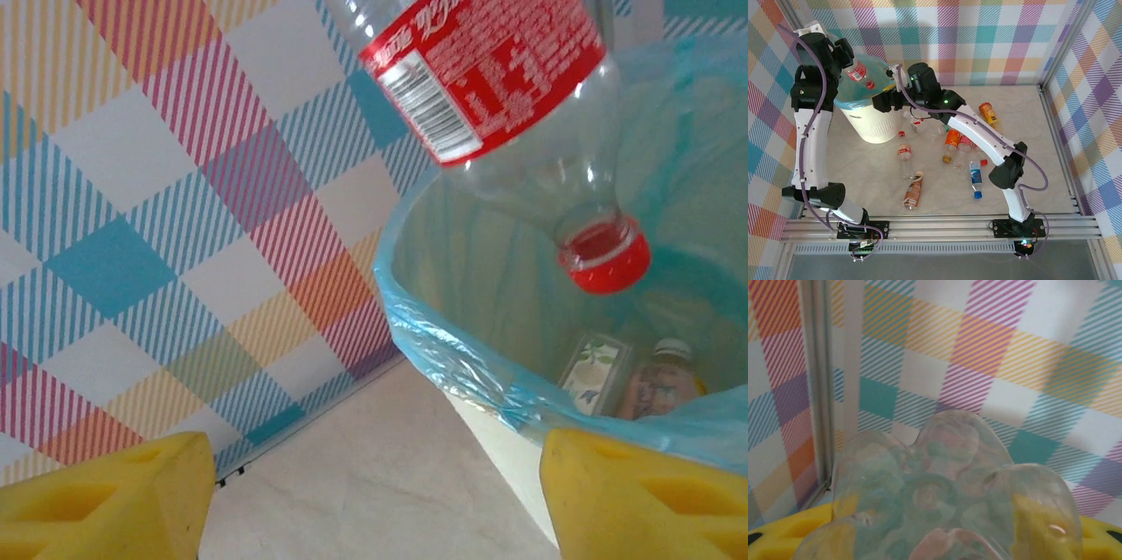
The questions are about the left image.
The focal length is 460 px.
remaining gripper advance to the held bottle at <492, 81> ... 6.9 cm
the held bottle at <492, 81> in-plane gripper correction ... 3.2 cm right, 6.6 cm up
